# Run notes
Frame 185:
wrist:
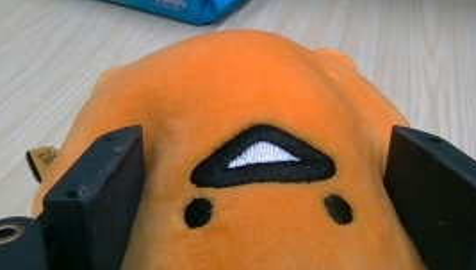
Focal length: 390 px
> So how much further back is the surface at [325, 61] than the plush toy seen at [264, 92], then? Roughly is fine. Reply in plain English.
I'd say 4cm.
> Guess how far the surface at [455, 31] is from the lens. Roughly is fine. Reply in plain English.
About 30cm from the camera.
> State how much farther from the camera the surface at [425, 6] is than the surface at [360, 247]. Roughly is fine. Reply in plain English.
Around 26cm deeper.
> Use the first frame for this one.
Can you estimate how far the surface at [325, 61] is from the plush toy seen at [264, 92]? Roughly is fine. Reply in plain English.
Roughly 5cm in a straight line.
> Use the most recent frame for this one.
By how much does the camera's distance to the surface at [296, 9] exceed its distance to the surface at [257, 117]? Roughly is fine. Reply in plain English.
Roughly 25cm.
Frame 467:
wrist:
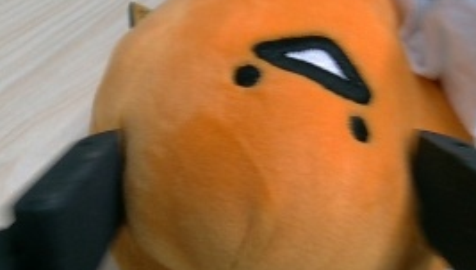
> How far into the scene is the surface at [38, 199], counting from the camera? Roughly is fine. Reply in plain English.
Approximately 6cm.
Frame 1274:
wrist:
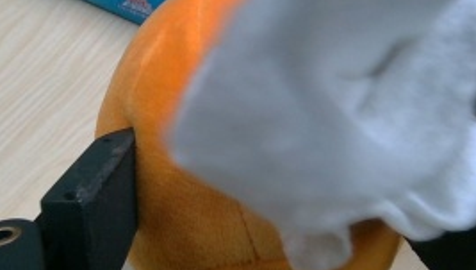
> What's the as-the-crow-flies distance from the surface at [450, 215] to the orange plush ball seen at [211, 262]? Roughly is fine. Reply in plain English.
My estimate is 5cm.
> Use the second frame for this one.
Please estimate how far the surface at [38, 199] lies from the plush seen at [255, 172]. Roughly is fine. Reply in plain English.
It comes to 4cm.
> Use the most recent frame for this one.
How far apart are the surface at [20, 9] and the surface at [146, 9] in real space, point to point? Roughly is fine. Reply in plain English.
roughly 12cm
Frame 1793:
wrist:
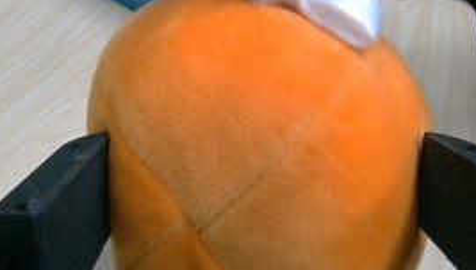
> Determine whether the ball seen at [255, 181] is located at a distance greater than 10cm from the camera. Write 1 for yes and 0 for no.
0
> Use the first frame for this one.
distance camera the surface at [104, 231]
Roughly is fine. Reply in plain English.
Its depth is about 7cm.
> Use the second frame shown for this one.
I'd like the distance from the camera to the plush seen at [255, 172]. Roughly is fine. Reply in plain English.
Its depth is about 9cm.
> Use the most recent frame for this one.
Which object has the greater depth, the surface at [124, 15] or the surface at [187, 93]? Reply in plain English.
My answer is the surface at [124, 15].
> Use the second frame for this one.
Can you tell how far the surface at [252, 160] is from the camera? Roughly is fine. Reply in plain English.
The surface at [252, 160] sits about 9cm away.
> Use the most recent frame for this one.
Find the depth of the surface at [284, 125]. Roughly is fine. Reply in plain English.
Close to 8cm.
